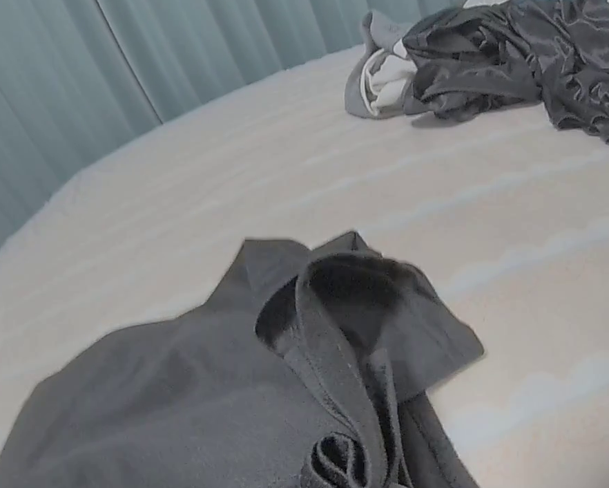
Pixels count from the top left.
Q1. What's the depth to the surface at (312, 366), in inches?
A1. It's 5.5in away.

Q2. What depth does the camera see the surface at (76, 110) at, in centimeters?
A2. Maybe 155.6cm.

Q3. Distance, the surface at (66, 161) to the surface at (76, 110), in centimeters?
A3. Around 27.9cm, point to point.

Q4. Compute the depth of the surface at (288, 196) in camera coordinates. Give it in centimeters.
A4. That's 33.0cm.

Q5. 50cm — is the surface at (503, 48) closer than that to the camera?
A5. yes

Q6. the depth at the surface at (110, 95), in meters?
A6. Estimated at 1.526m.

